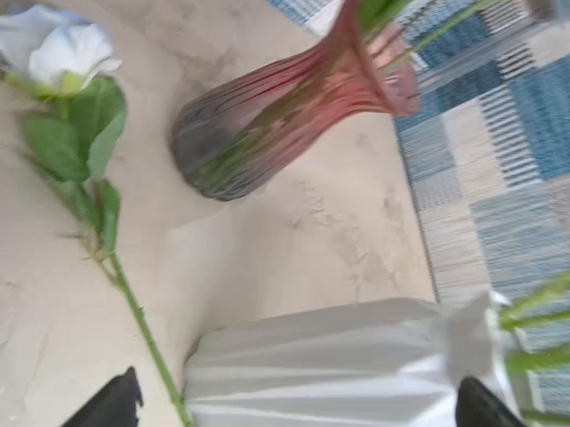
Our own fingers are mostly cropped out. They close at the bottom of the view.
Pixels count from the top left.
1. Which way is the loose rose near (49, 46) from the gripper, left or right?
Left
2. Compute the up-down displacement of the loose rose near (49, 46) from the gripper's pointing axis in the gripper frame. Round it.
Up: 5 cm
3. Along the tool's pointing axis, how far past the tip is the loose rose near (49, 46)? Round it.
20 cm
